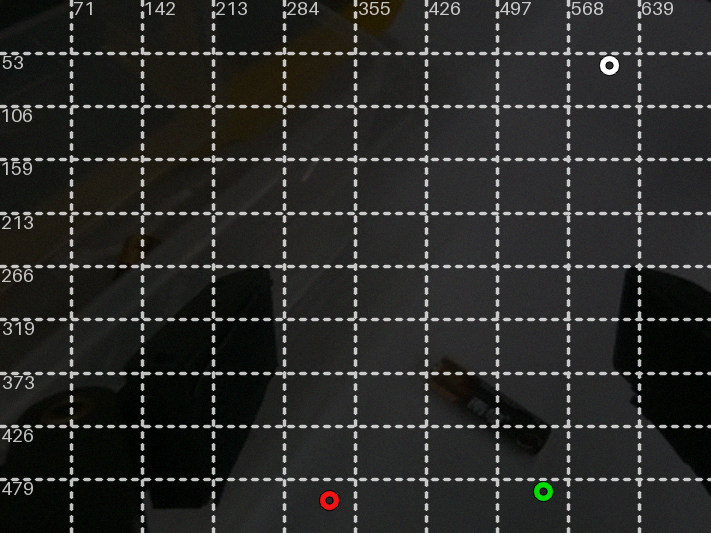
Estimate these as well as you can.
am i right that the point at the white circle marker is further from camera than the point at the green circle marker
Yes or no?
yes

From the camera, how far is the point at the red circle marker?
around 17.1 cm

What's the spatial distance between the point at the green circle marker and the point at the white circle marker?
around 27.2 cm

